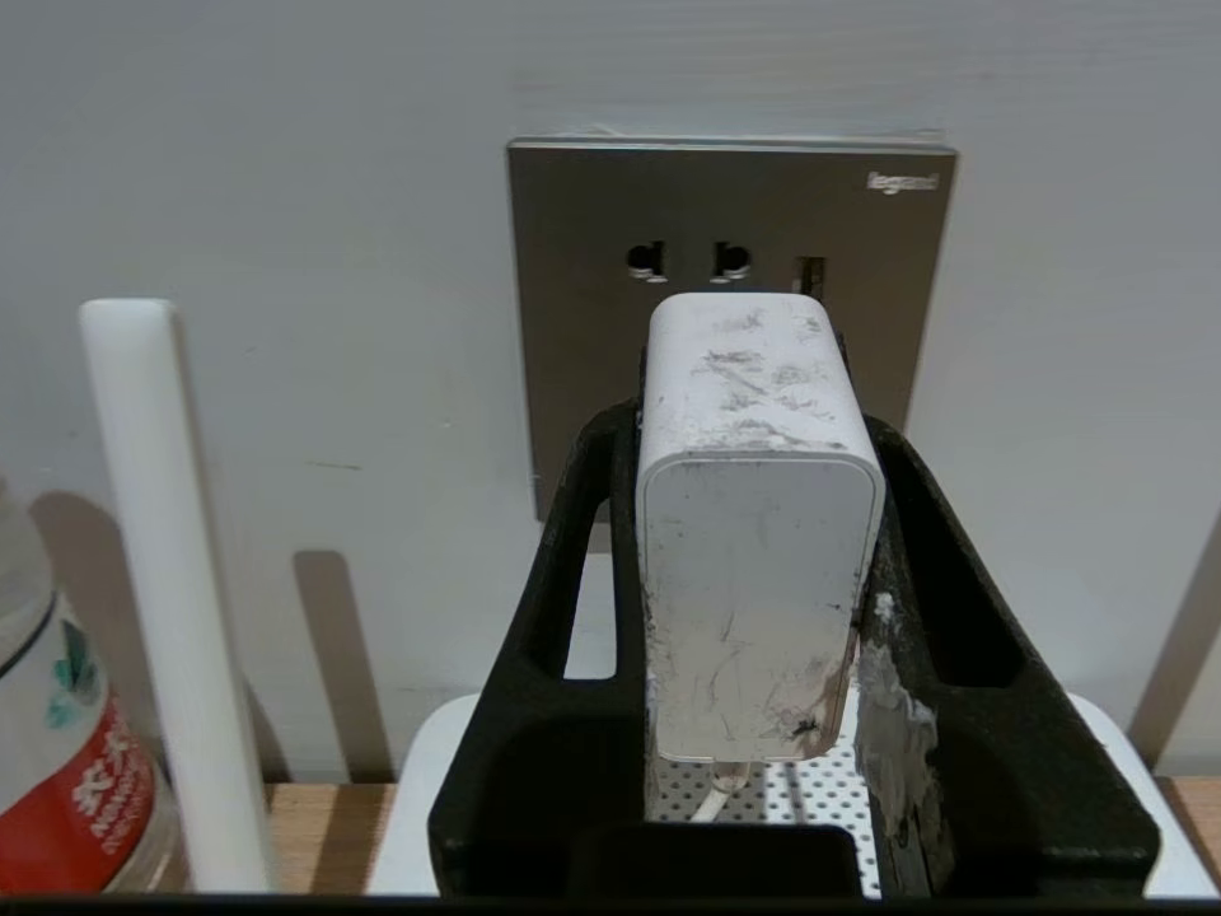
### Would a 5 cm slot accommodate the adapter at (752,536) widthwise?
yes

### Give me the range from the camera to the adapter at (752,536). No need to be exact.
about 10 cm

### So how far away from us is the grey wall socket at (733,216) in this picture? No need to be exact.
about 17 cm

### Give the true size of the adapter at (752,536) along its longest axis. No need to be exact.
about 7 cm

